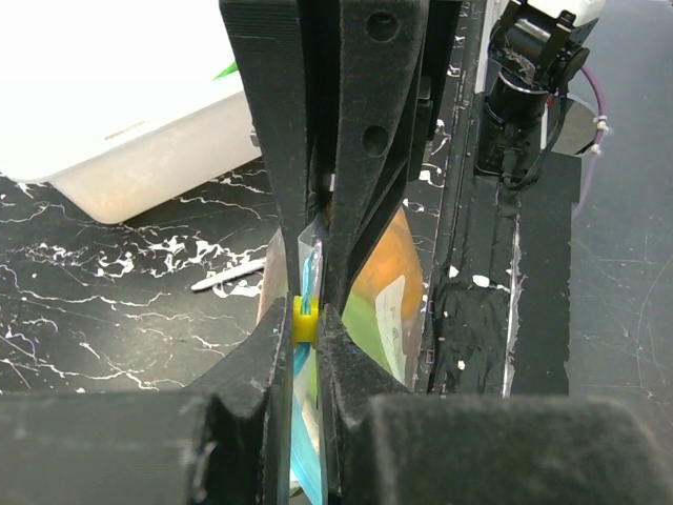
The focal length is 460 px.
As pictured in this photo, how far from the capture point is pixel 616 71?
595 mm

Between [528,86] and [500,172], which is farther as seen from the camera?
[500,172]

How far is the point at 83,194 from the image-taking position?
1.388 ft

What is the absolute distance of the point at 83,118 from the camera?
0.546 meters

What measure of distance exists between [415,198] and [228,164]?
21.1cm

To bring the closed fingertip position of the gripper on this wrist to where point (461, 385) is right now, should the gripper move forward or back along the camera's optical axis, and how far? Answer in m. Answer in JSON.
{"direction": "forward", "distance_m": 0.272}

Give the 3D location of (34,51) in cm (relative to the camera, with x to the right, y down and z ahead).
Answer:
(-37.3, -24.8, 53.6)

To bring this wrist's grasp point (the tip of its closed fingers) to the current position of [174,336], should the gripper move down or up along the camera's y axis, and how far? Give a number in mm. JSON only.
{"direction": "down", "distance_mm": 62}

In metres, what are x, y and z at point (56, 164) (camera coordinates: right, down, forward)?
(-0.227, -0.071, 0.355)

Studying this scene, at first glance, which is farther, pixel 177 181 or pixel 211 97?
pixel 177 181

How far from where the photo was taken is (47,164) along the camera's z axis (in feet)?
1.165

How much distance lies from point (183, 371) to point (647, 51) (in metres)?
0.693

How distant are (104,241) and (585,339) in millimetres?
500

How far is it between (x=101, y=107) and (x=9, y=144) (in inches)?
8.77

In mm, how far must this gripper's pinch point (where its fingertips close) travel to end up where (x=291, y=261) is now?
20

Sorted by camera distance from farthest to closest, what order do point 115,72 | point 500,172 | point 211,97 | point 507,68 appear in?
point 115,72, point 500,172, point 507,68, point 211,97

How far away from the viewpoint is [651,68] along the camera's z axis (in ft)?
1.960

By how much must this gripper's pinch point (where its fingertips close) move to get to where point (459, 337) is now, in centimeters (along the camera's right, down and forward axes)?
(12.7, 6.1, 29.2)

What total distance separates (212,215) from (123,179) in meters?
0.104

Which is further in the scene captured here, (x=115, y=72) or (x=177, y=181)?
(x=115, y=72)

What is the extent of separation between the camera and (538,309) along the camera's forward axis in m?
0.449

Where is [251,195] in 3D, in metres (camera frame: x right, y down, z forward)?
(-0.096, -0.065, 0.511)

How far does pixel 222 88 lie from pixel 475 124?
31.4 centimetres

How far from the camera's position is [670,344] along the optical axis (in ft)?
1.431

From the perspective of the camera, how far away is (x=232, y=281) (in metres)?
0.464

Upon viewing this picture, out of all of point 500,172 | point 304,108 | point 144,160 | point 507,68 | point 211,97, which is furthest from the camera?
point 500,172

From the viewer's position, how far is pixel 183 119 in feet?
1.247
